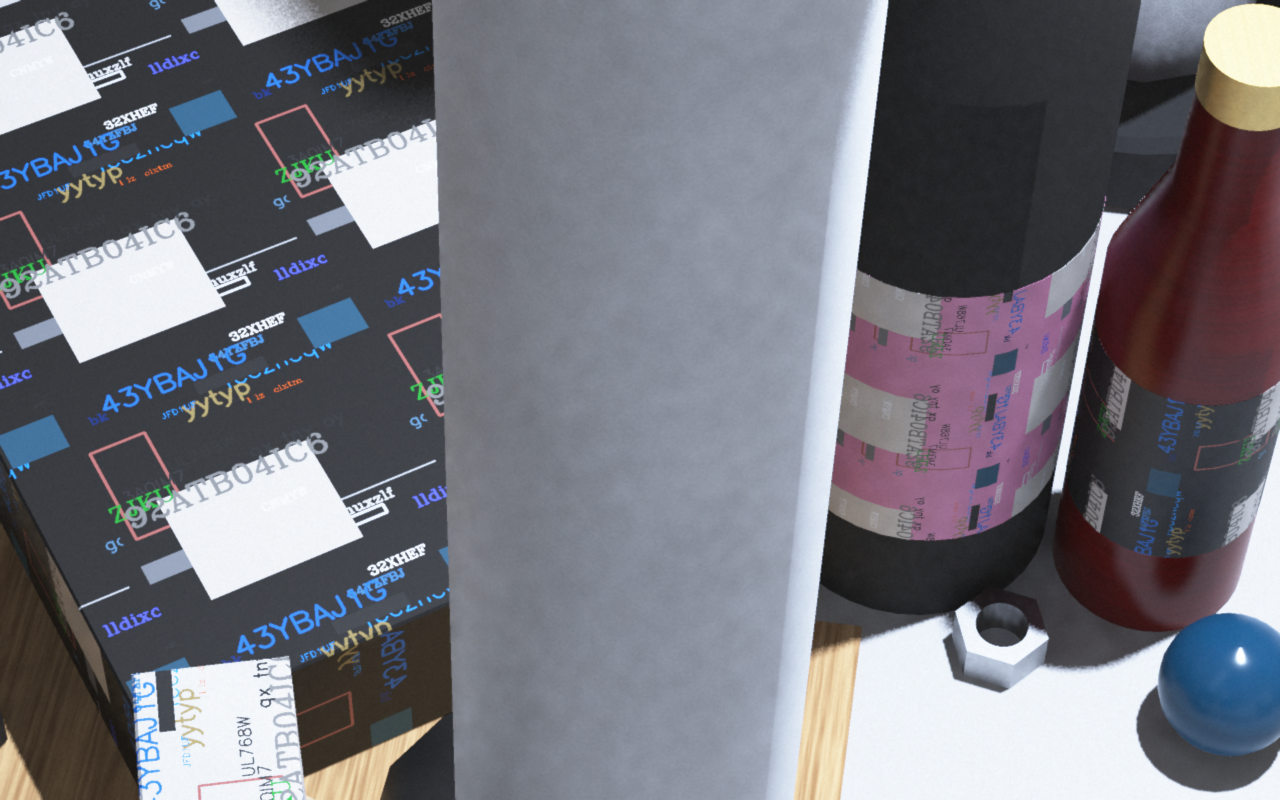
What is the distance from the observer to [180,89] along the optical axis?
3.678 ft

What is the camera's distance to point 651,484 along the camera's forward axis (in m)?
0.638

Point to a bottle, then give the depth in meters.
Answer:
(1184, 358), 0.962 meters

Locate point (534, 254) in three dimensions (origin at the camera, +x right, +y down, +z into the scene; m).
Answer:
(-0.018, -0.025, 0.596)

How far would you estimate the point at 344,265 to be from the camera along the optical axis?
107.6 centimetres

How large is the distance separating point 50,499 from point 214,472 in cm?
4.9

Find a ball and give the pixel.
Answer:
(1223,684)

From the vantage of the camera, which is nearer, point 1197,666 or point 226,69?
point 1197,666

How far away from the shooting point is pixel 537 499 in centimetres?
65.1

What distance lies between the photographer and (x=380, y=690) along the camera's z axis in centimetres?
101.4

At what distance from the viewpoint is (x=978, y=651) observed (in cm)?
104.5

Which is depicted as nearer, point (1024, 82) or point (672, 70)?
point (672, 70)

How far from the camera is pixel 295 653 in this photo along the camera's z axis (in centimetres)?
98.6

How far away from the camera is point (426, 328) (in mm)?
1061

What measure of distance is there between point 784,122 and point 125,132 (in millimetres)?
574

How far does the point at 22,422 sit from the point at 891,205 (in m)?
0.284

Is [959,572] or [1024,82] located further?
[959,572]

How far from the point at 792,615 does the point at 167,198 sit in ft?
1.455

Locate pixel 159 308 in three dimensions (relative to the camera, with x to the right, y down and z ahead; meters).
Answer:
(-0.149, -0.028, 1.064)
